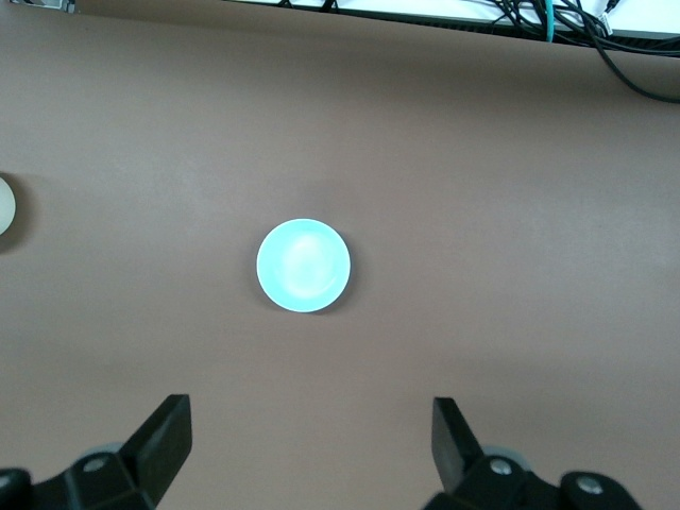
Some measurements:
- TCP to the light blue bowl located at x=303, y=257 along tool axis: 40.6 centimeters
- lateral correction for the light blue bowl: 3.9 centimeters to the left
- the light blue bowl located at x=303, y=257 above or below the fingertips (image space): above
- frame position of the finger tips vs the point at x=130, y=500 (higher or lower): higher
